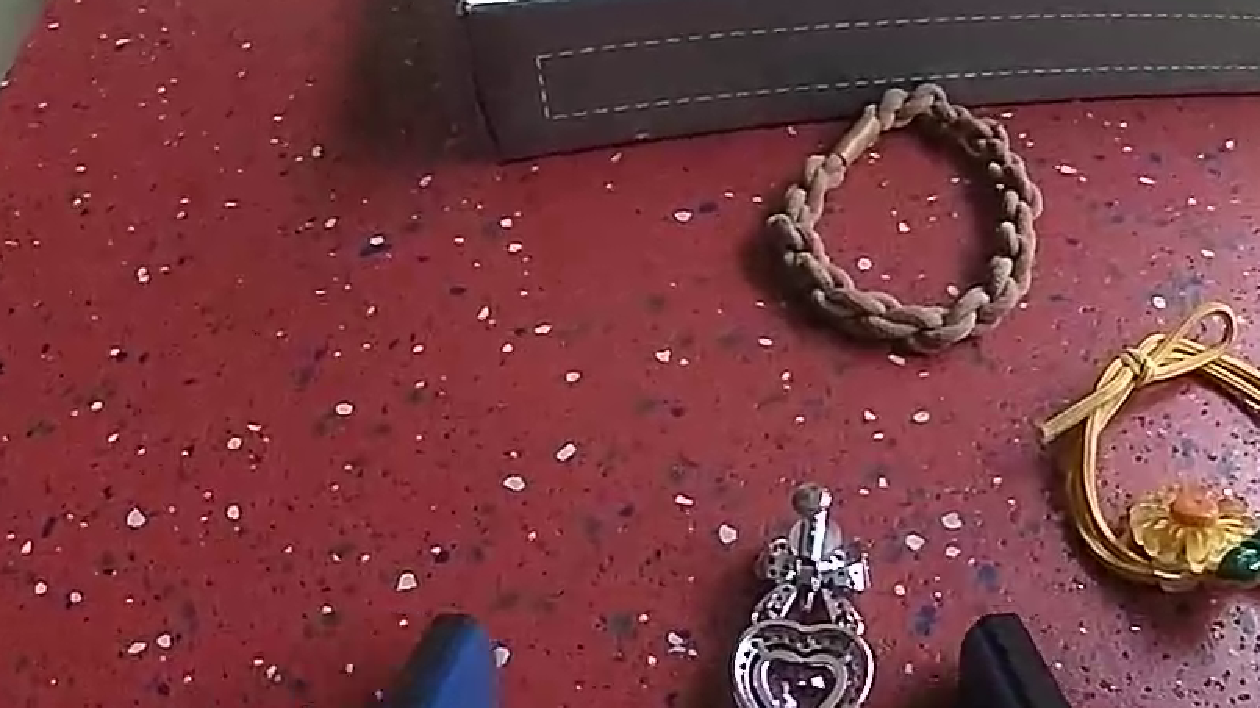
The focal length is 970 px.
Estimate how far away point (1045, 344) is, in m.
0.158
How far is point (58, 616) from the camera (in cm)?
13.2
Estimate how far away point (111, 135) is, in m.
0.206
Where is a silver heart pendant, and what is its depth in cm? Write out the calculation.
Location: (796, 679)
Endpoints: (733, 690), (869, 690)
Apparent size = 869 - 733 = 136 px
Physical size: about 1.8 cm
Depth = focal length * physical size / apparent size = 970 * 1.8 / 136 = 12.8 cm
